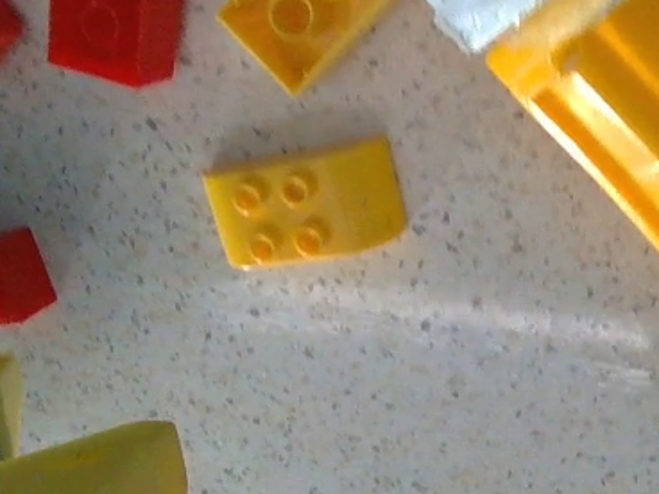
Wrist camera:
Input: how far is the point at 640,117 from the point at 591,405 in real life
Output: 11.3 centimeters
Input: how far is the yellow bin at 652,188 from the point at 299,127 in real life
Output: 11.2 centimeters
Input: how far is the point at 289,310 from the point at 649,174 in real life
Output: 13.7 centimeters
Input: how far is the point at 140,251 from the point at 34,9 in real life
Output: 9.0 centimeters
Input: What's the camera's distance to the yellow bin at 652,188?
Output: 15.8 centimeters
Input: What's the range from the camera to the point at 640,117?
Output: 15.1 centimeters
